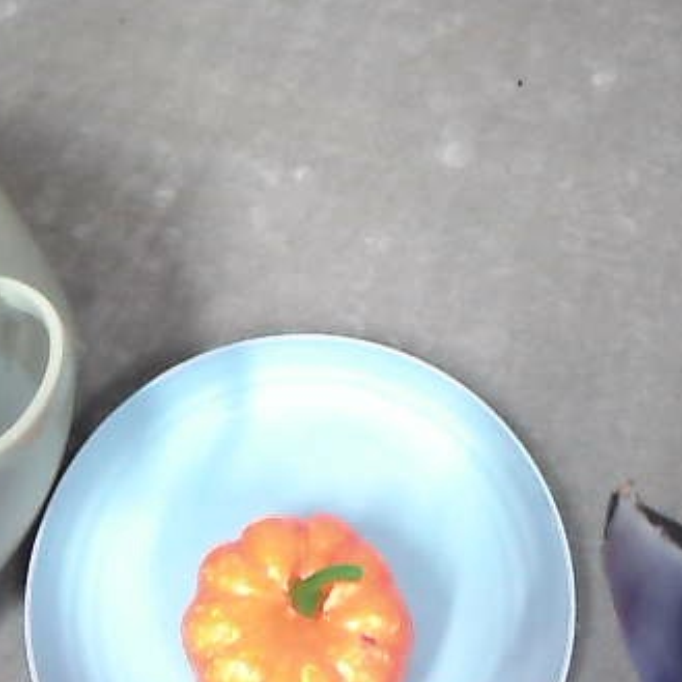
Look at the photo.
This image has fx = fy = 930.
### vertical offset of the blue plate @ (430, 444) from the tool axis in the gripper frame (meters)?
0.106 m down

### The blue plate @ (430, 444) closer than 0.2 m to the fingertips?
no

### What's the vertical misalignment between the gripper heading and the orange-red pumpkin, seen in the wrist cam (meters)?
0.126 m down

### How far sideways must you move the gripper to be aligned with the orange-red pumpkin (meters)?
0.005 m right

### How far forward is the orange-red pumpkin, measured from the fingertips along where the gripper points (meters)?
0.128 m

